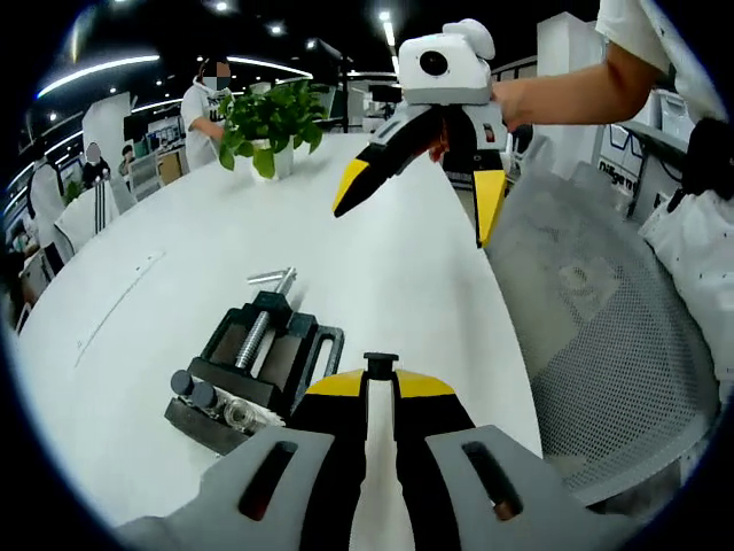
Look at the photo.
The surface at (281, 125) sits 0.54 m from the camera.
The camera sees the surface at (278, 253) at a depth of 0.35 m.
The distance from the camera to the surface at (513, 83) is 0.18 m.
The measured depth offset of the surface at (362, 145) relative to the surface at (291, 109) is 0.62 m.
